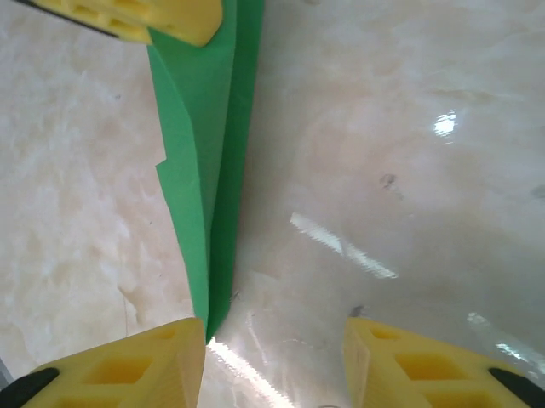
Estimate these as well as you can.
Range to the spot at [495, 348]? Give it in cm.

11.3 cm

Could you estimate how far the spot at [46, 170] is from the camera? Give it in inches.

8.8 in

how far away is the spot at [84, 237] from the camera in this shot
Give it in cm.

19.6 cm

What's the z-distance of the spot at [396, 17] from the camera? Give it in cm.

15.3 cm

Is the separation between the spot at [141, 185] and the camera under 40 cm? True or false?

true

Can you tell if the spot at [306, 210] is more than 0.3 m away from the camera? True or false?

false

